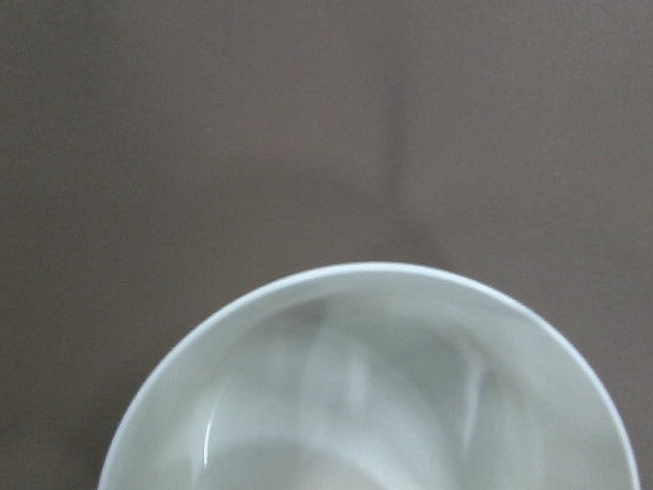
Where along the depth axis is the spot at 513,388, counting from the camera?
15.3 centimetres
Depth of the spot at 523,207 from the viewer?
17.1 centimetres
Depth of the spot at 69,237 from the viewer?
16.2 centimetres
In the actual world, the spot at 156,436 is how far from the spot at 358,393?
5.7 centimetres
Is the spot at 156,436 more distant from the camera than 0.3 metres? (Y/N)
N
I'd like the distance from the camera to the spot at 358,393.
16.3 centimetres
